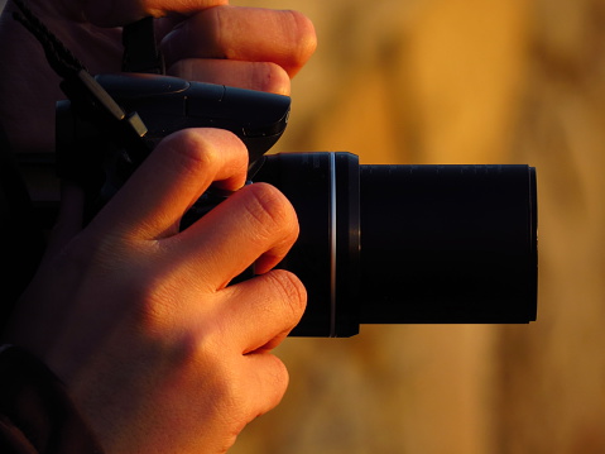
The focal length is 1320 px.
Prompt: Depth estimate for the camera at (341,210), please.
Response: The camera at (341,210) lies at roughly 46.6cm from the camera.

